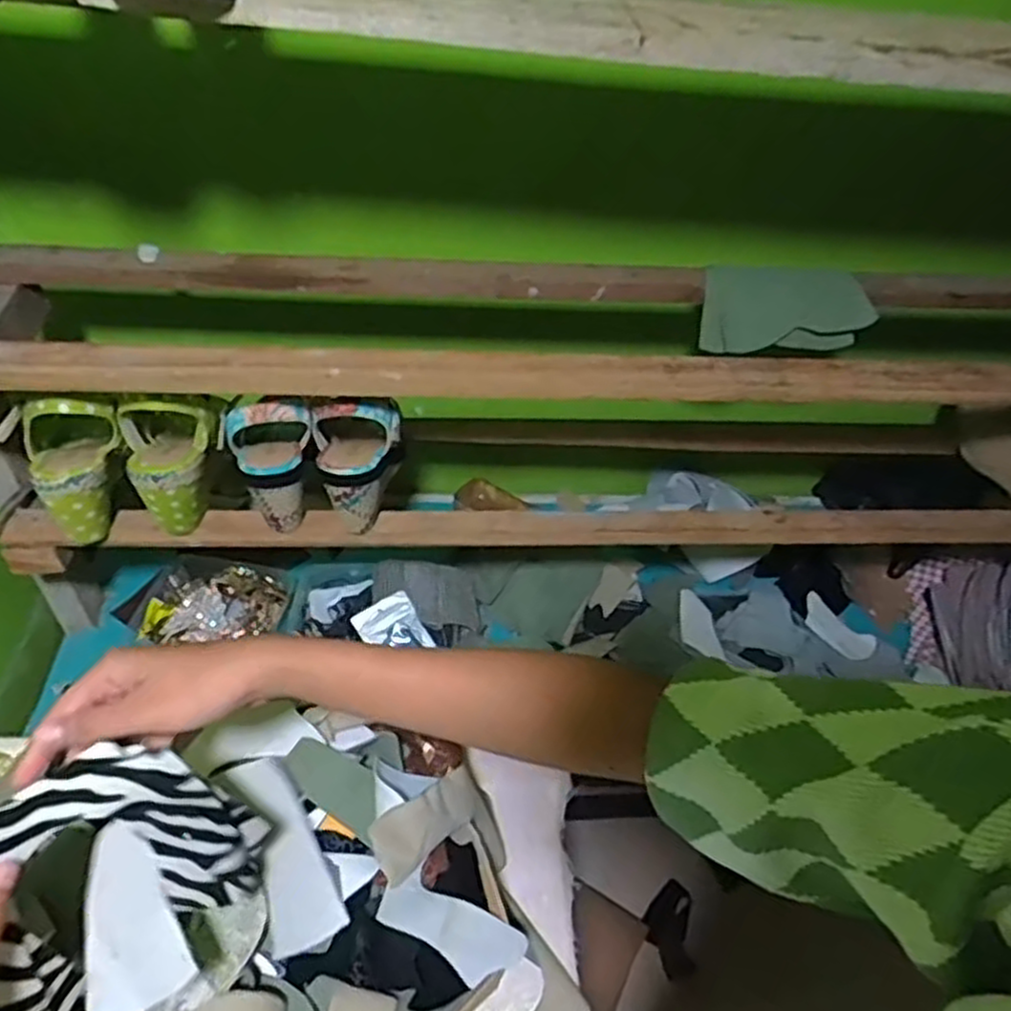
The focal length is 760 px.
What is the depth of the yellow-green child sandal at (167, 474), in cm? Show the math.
Edge pixels: (170, 396), (170, 535)
Real span ≈ 13.1 cm
Apparent span = 535 − 396 = 139 px
Depth = focal length × real span / apparent span = 760 × 13.1 / 139 = 71.6 cm
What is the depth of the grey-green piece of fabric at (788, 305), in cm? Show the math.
Edge pixels: (701, 311), (877, 311)
Real span ≈ 18.1 cm
Apparent span = 877 − 701 = 176 px
Depth = focal length × real span / apparent span = 760 × 18.1 / 176 = 78.2 cm
